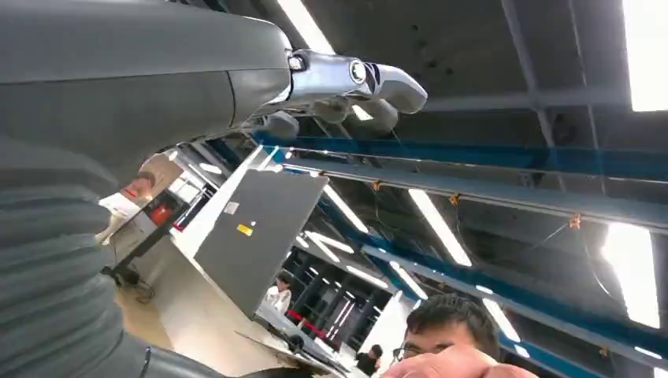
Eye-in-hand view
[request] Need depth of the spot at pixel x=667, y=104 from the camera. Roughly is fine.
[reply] The camera is separated from the spot at pixel x=667, y=104 by 1244mm.
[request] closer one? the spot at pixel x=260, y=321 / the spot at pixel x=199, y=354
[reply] Looking at the spot at pixel x=260, y=321 and the spot at pixel x=199, y=354, the camera sits closer to the spot at pixel x=260, y=321.
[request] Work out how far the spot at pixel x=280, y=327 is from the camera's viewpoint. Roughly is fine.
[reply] Seen from the camera, the spot at pixel x=280, y=327 lies at a depth of 508mm.
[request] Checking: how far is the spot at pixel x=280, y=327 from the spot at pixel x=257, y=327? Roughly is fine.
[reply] The Euclidean distance from the spot at pixel x=280, y=327 to the spot at pixel x=257, y=327 measures 42mm.
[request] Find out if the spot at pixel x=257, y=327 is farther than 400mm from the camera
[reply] yes
